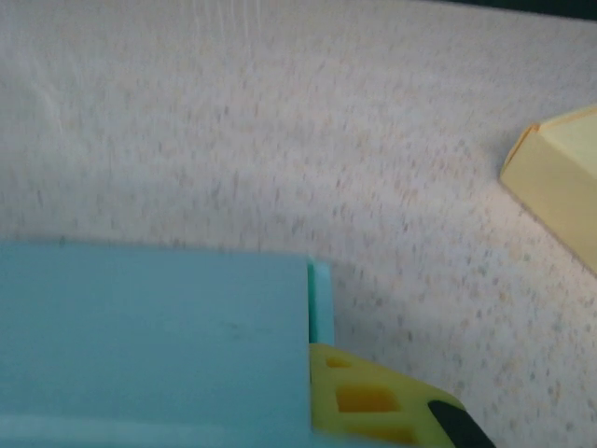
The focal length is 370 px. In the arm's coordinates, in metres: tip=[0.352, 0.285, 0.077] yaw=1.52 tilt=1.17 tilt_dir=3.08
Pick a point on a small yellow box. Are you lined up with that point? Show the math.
Small yellow box: pixel (550, 167)
Where the gripper would land if it went straight down: (300, 424)
Offset right in the picture: about 0.134 m
Offset up in the picture: about 0.117 m
Picture right, in the arm's axes = (cos(yaw), sin(yaw)) = (cos(1.52), sin(1.52)) = (0.051, 0.999)
Picture up, in the arm's axes = (-sin(yaw), cos(yaw)) = (-0.999, 0.051)
Move = offset right * picture right + offset up * picture up = 0.134 * (0.051, 0.999) + 0.117 * (-0.999, 0.051) = (-0.110, 0.140) m
Target = tip + move = (0.352, 0.285) + (-0.110, 0.140) = (0.242, 0.425) m
Distance to move = sqrt((-0.110)^2 + 0.140^2) = 0.178 m
Lined up (within 0.02 m)? 0.178 >= 0.02, so no
